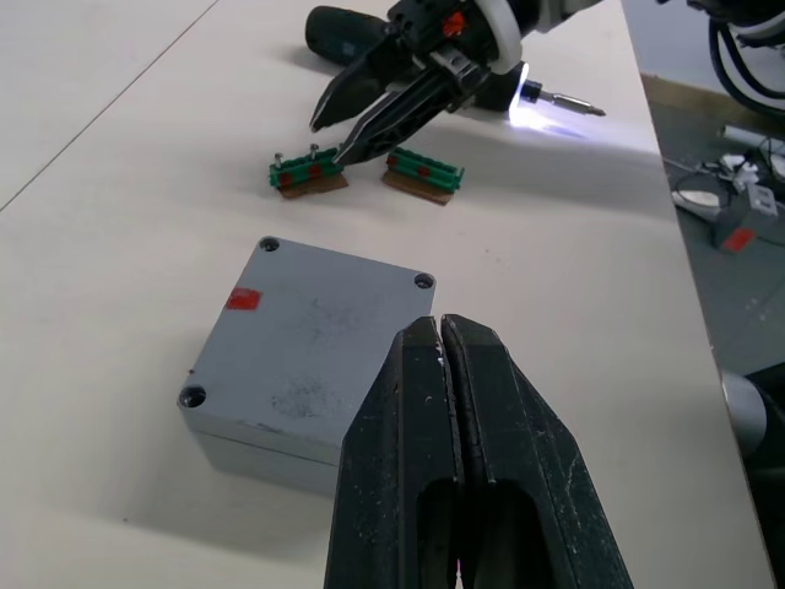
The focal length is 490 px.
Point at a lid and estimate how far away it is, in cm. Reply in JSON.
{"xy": [321, 329], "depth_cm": 16.5}
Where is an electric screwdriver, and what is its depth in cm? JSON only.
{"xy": [348, 26], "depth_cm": 35.9}
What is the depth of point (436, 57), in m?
0.252
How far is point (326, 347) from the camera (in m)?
0.160
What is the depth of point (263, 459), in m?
0.165
